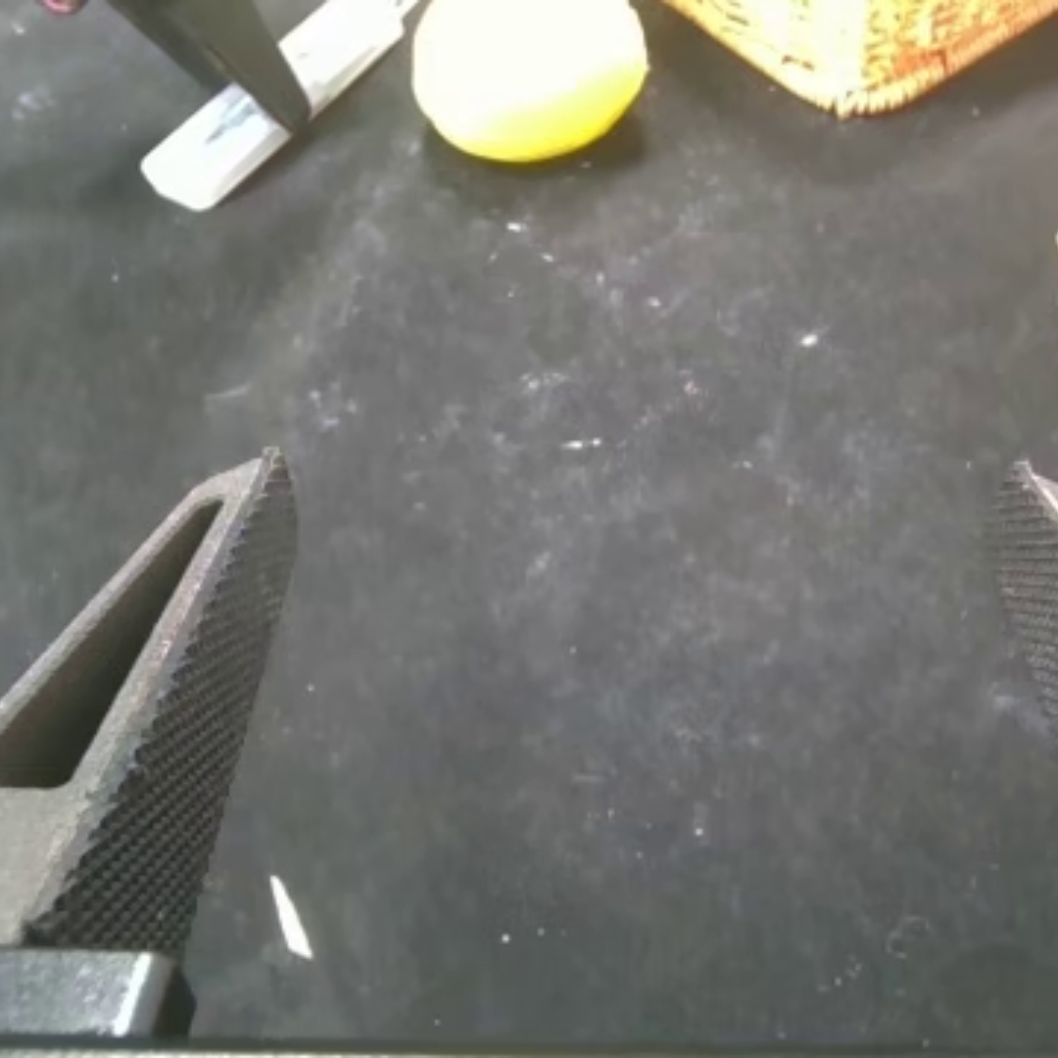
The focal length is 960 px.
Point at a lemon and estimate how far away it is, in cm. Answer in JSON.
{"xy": [527, 63], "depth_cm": 32.0}
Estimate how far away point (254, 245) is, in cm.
36.3
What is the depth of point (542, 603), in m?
0.260
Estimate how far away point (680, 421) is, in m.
0.282
